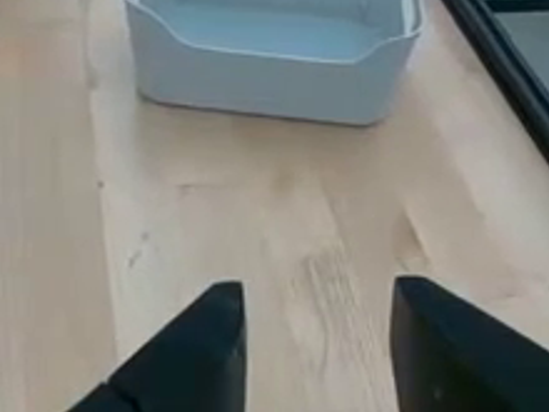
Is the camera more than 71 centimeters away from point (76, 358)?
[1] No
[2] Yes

[1]

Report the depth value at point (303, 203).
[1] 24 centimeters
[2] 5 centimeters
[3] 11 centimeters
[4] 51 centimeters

[4]

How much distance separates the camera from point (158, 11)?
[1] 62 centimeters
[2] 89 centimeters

[1]

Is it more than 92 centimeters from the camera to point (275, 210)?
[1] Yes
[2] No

[2]

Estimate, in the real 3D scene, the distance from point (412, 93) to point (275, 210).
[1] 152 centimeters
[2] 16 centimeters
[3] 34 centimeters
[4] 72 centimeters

[2]

